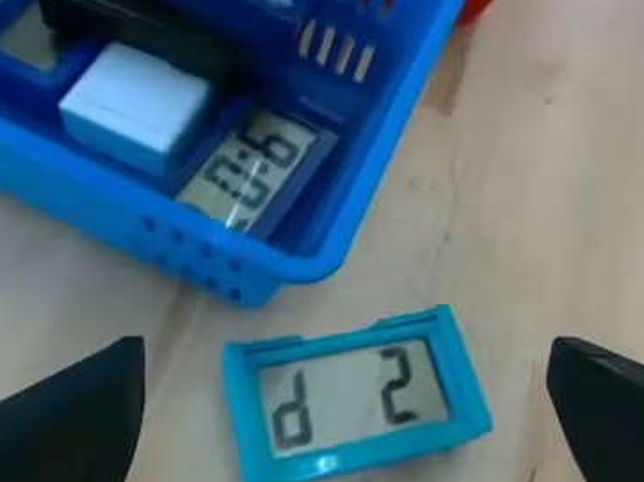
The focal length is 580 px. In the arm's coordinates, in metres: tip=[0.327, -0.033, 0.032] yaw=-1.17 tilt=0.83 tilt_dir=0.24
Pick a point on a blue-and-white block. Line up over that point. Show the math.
Blue-and-white block: pixel (136, 104)
Spot straight below the gripper: (313, 407)
Offset right in the image ≈ -0.054 m
Offset up in the image ≈ 0.081 m
Image right, in the arm's axes = (cos(yaw), sin(yaw)) = (cos(-1.17), sin(-1.17)) = (0.390, -0.921)
Image up, in the arm's axes = (-sin(yaw), cos(yaw)) = (0.921, 0.390)
Move = offset right × image right + offset up × image up = -0.054 × (0.390, -0.921) + 0.081 × (0.921, 0.390) = (0.054, 0.081) m
Target = tip + move = (0.327, -0.033) + (0.054, 0.081) = (0.381, 0.048) m
Distance to move = √(0.054² + 0.081²) = 0.097 m
Lined up already (within 0.02 m)? 0.097 ≥ 0.02, so no
